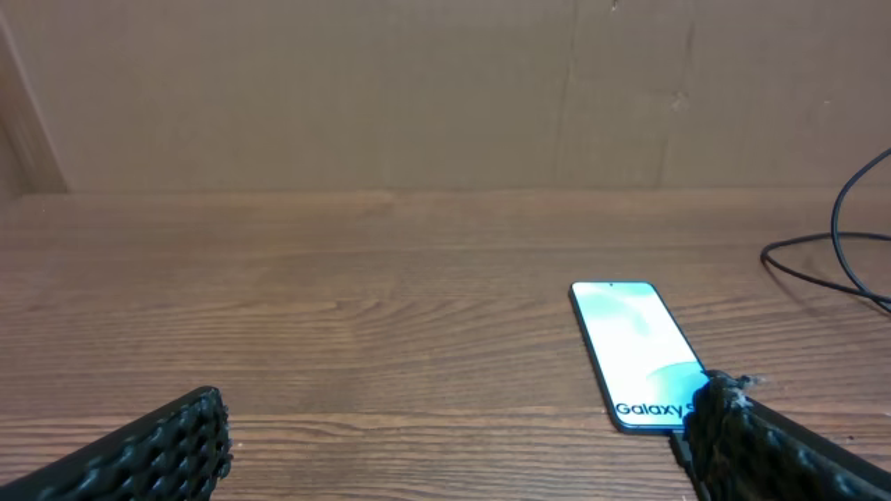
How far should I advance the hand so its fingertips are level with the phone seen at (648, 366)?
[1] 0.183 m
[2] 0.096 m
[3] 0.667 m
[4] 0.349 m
[1]
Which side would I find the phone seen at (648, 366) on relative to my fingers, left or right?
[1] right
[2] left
[1]
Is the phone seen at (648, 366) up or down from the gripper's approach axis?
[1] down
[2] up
[1]
